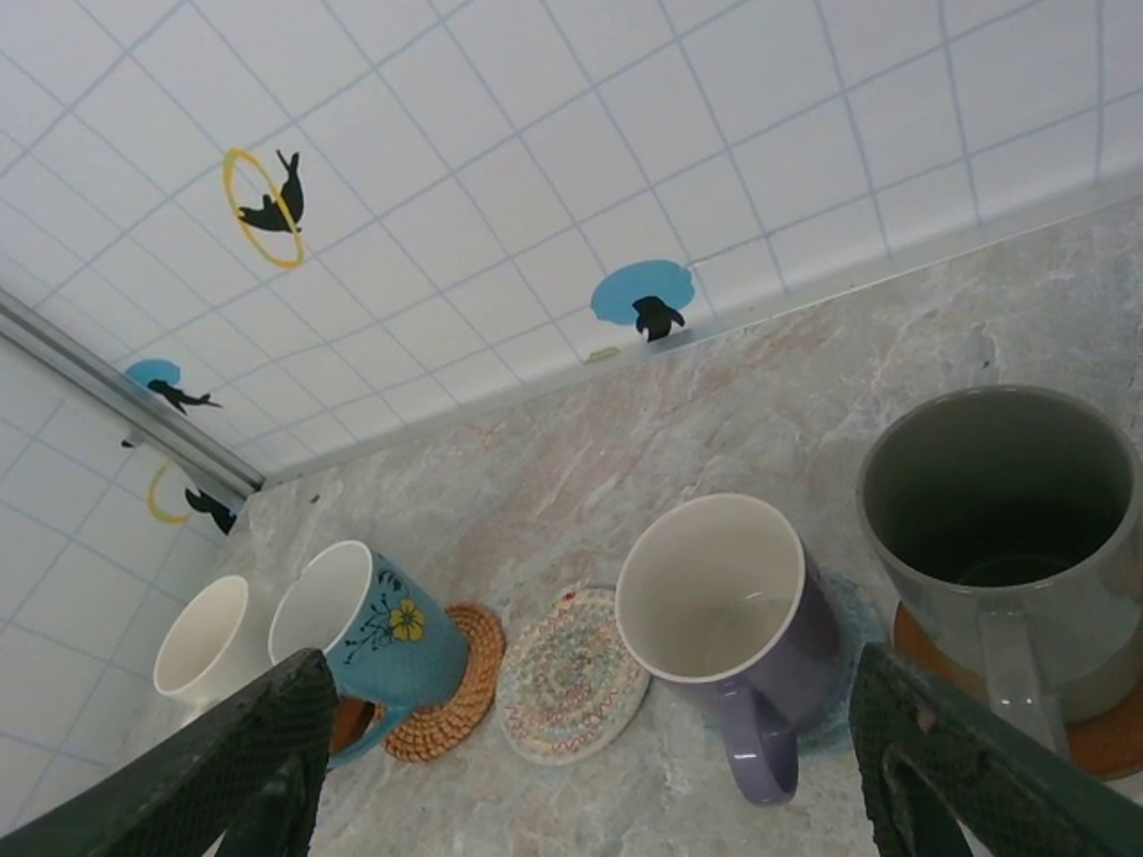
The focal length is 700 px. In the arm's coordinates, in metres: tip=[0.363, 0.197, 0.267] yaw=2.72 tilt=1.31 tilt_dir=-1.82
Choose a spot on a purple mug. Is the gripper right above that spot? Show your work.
Purple mug: pixel (715, 599)
Going straight down, the gripper lands: below the image
Error right in the image ~ -0.062 m
Error up in the image ~ 0.154 m
Image right, in the arm's axes = (cos(yaw), sin(yaw)) = (cos(2.72), sin(2.72)) = (-0.912, 0.409)
Image up, in the arm's axes = (-sin(yaw), cos(yaw)) = (-0.409, -0.912)
Move = error right * image right + error up * image up = -0.062 * (-0.912, 0.409) + 0.154 * (-0.409, -0.912) = (-0.006, -0.166) m
Target = tip + move = (0.363, 0.197) + (-0.006, -0.166) = (0.357, 0.031) m
Distance to move = sqrt((-0.006)**2 + (-0.166)**2) = 0.166 m
Lined up (within 0.02 m)? 0.166 >= 0.02, so no
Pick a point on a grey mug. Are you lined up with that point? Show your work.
Grey mug: pixel (1001, 509)
Going straight down, the gripper lands: below the image
Error right in the image ~ 0.073 m
Error up in the image ~ 0.135 m
Image right, in the arm's axes = (cos(yaw), sin(yaw)) = (cos(2.72), sin(2.72)) = (-0.912, 0.409)
Image up, in the arm's axes = (-sin(yaw), cos(yaw)) = (-0.409, -0.912)
Move = error right * image right + error up * image up = 0.073 * (-0.912, 0.409) + 0.135 * (-0.409, -0.912) = (-0.122, -0.093) m
Target = tip + move = (0.363, 0.197) + (-0.122, -0.093) = (0.241, 0.104) m
Distance to move = sqrt((-0.122)**2 + (-0.093)**2) = 0.153 m
Lined up (within 0.02 m)? 0.153 >= 0.02, so no
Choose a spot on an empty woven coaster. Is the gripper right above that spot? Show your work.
Empty woven coaster: pixel (572, 675)
Going straight down, the gripper lands: below the image
Error right in the image ~ -0.163 m
Error up in the image ~ 0.149 m
Image right, in the arm's axes = (cos(yaw), sin(yaw)) = (cos(2.72), sin(2.72)) = (-0.912, 0.409)
Image up, in the arm's axes = (-sin(yaw), cos(yaw)) = (-0.409, -0.912)
Move = error right * image right + error up * image up = -0.163 * (-0.912, 0.409) + 0.149 * (-0.409, -0.912) = (0.088, -0.203) m
Target = tip + move = (0.363, 0.197) + (0.088, -0.203) = (0.451, -0.006) m
Distance to move = sqrt(0.088**2 + (-0.203)**2) = 0.221 m
Lined up (within 0.02 m)? 0.221 >= 0.02, so no
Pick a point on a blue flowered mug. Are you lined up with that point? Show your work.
Blue flowered mug: pixel (367, 629)
Going straight down, the gripper lands: below the image
Error right in the image ~ -0.237 m
Error up in the image ~ 0.155 m
Image right, in the arm's axes = (cos(yaw), sin(yaw)) = (cos(2.72), sin(2.72)) = (-0.912, 0.409)
Image up, in the arm's axes = (-sin(yaw), cos(yaw)) = (-0.409, -0.912)
Move = error right * image right + error up * image up = -0.237 * (-0.912, 0.409) + 0.155 * (-0.409, -0.912) = (0.153, -0.238) m
Target = tip + move = (0.363, 0.197) + (0.153, -0.238) = (0.516, -0.041) m
Distance to move = sqrt(0.153**2 + (-0.238)**2) = 0.283 m
Lined up (within 0.02 m)? 0.283 >= 0.02, so no
